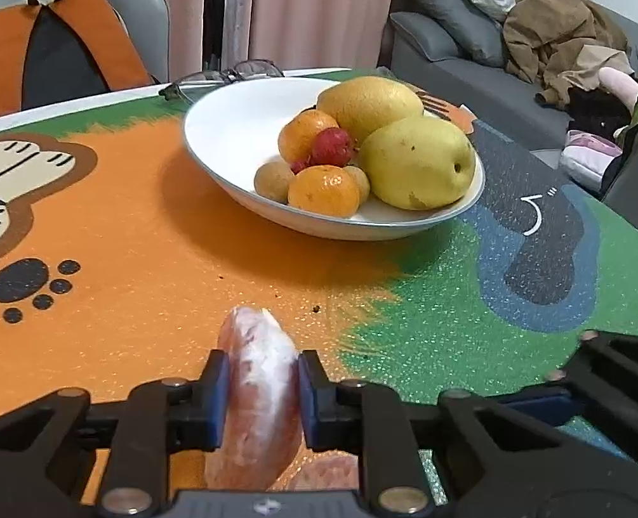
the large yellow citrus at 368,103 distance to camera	31.4 cm
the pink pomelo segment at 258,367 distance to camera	14.9 cm
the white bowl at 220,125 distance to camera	31.7 cm
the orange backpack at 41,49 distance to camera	52.8 cm
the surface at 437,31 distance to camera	183.6 cm
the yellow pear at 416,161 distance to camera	26.6 cm
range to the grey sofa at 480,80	172.0 cm
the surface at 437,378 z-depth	21.6 cm
